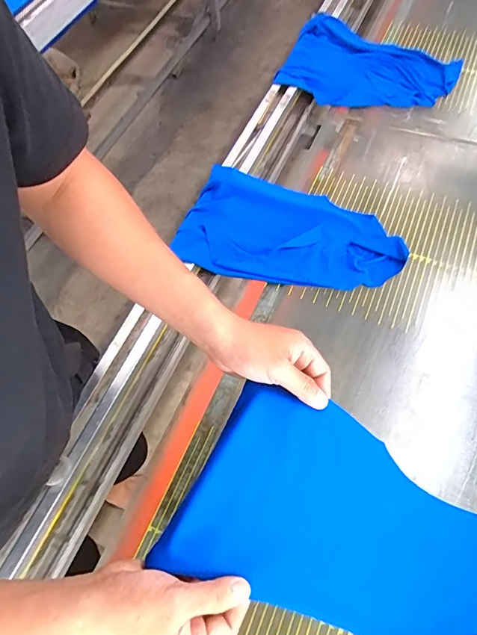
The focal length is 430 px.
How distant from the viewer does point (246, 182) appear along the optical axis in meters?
0.72

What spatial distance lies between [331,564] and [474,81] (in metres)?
0.95

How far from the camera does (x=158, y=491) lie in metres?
1.15

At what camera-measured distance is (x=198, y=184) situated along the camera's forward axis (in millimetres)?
1869

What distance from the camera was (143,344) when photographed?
0.61 metres

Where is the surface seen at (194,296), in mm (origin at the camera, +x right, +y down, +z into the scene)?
(-44, -21, 426)

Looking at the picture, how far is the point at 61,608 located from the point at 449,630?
0.39 meters

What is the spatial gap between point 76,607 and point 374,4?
1309 mm

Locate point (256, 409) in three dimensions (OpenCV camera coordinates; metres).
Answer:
(0.018, 0.092, 0.430)

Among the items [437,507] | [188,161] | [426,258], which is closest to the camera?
[437,507]

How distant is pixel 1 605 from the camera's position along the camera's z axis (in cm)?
31.5

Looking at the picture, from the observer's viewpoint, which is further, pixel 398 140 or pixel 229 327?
pixel 398 140

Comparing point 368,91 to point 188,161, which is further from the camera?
point 188,161

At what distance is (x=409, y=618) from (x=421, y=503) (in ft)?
0.37

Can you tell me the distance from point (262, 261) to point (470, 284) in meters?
0.33

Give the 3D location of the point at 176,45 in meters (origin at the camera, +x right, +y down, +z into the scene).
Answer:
(-0.318, -1.387, 2.185)

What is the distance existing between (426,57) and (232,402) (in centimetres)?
80.6

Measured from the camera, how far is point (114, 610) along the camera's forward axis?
327 millimetres

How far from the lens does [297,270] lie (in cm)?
68.4

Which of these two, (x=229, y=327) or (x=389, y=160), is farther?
(x=389, y=160)

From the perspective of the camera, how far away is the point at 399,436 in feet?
1.83

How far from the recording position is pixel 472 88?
34.81 inches

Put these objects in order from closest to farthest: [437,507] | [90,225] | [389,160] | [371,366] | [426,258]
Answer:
1. [90,225]
2. [437,507]
3. [371,366]
4. [426,258]
5. [389,160]
